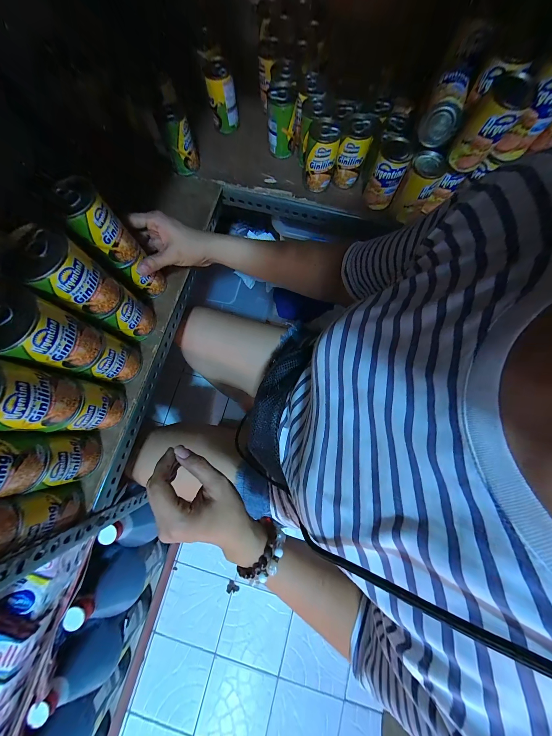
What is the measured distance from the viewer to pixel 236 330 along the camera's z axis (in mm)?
534

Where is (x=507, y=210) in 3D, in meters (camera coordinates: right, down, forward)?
(0.151, -0.103, 0.162)

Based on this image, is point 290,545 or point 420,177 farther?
point 420,177

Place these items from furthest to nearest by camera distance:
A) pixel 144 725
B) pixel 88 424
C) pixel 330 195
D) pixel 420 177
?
1. pixel 144 725
2. pixel 330 195
3. pixel 420 177
4. pixel 88 424

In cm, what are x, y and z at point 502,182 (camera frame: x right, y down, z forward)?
(15.3, -12.6, 16.8)

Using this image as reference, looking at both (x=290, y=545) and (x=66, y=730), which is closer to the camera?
(x=290, y=545)

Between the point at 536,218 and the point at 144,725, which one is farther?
the point at 144,725

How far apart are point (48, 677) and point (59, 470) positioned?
1.582 ft

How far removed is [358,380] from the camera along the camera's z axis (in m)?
0.20

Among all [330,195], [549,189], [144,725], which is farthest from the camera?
[144,725]

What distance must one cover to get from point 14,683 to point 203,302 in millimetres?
741

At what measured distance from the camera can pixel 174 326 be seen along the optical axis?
0.44 metres

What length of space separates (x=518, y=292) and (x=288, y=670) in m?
1.14

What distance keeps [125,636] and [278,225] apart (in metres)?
1.00

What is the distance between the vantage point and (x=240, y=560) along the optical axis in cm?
26.8

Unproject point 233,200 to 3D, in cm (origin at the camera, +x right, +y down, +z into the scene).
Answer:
(-8.5, -33.9, 50.1)

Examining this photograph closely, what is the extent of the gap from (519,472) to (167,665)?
3.719ft

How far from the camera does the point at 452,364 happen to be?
157 mm

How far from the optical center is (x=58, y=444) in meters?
0.30

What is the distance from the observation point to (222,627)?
786mm

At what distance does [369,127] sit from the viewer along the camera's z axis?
399 millimetres

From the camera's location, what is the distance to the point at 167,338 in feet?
1.42

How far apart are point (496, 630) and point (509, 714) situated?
3.4 centimetres
